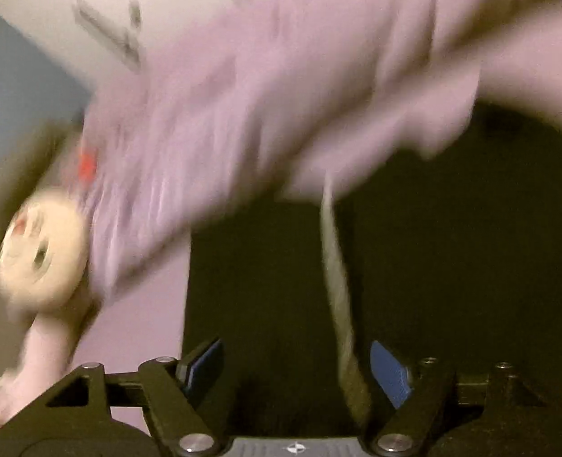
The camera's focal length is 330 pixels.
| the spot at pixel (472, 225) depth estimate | 19.0 centimeters |
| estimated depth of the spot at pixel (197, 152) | 47.1 centimeters |
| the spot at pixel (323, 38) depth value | 36.3 centimeters |
